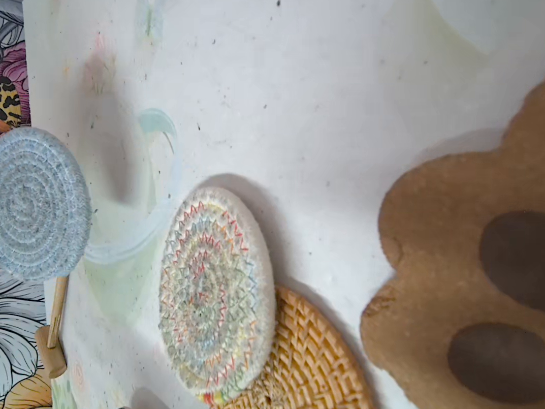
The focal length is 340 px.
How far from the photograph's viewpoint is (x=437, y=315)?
0.103 meters

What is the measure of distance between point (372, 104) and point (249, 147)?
2.45 inches

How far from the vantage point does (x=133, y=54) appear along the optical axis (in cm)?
24.8

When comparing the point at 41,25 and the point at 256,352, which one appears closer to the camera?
the point at 256,352

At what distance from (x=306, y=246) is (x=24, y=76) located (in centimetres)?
62.2

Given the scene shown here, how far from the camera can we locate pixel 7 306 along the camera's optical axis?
532 mm

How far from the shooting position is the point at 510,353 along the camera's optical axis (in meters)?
0.090

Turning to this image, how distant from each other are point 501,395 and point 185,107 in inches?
7.34

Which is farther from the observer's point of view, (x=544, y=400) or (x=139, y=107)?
(x=139, y=107)

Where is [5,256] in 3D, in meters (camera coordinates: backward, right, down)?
(-0.238, -0.203, 0.037)

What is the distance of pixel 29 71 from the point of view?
1.588 feet

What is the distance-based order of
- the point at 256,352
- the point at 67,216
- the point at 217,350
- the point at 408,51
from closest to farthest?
the point at 408,51, the point at 256,352, the point at 217,350, the point at 67,216

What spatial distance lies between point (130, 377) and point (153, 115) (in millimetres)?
211

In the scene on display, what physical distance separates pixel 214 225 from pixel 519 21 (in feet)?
0.429

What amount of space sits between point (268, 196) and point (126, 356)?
225mm

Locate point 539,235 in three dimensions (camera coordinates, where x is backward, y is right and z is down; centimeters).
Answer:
(-8.7, 6.3, 0.7)

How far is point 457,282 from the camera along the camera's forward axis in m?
0.099

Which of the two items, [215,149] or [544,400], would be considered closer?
[544,400]

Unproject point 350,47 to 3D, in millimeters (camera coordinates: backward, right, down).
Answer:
(-129, 26, -50)

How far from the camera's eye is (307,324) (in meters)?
0.136

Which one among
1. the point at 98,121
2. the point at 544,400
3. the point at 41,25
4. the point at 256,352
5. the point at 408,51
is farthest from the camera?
the point at 41,25

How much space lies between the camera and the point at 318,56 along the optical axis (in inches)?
5.45

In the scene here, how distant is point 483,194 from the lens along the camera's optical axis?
9.5cm
